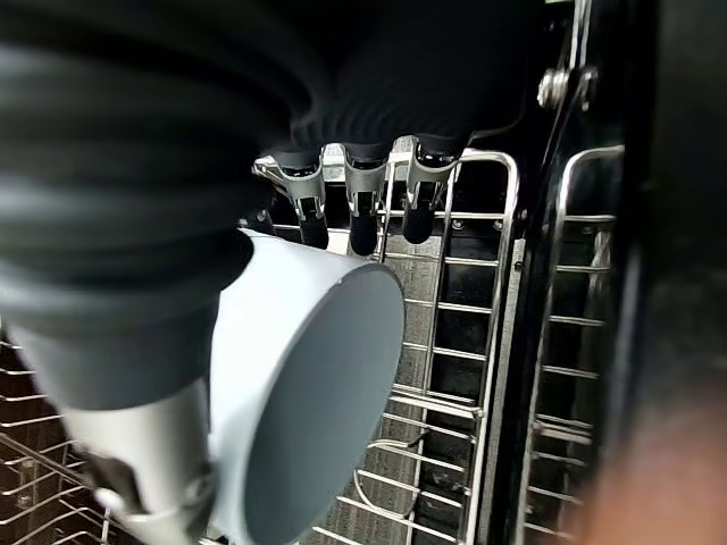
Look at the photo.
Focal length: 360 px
farther from camera: pixel [160, 226] than pixel [283, 313]? Answer yes or no. No
How far is pixel [369, 217] from where the picture was taken in cm? Its depth is about 16.1 cm.
pixel [291, 304] vs pixel [185, 354], which is further away It's pixel [291, 304].
please estimate depth for pixel [628, 430]
[cm] Somewhere near 9.5 cm.
Estimate depth: pixel [670, 444]. [cm] 8.9 cm or so.
Estimate the distance that separates pixel [369, 217] and pixel [283, 313]. [cm] Straight line: 8.2 cm.
Estimate the distance that separates pixel [185, 354] and pixel [291, 304]. [cm] That's roughly 3.7 cm.
